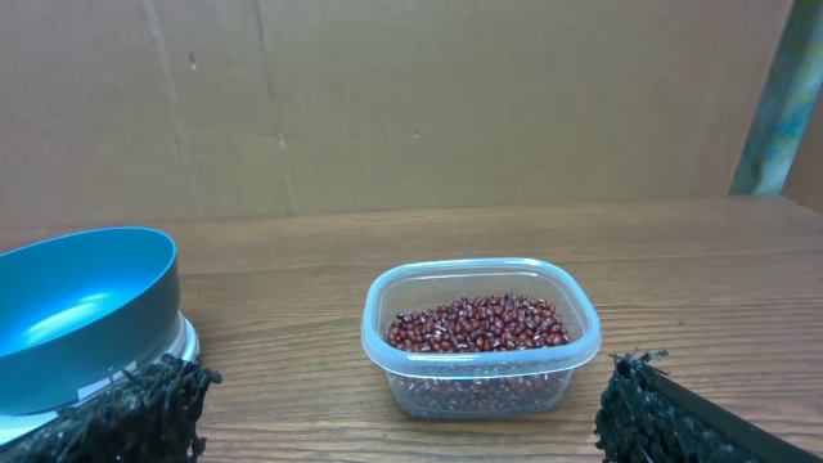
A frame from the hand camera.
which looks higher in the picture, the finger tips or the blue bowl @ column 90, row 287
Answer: The blue bowl @ column 90, row 287.
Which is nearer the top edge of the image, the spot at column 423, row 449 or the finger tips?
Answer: The finger tips.
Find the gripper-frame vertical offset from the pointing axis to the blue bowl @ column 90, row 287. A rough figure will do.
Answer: Down 13 centimeters.
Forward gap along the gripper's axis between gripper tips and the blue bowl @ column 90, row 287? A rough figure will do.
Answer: 24 centimeters.
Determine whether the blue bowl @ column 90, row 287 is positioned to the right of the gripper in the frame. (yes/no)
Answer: No.
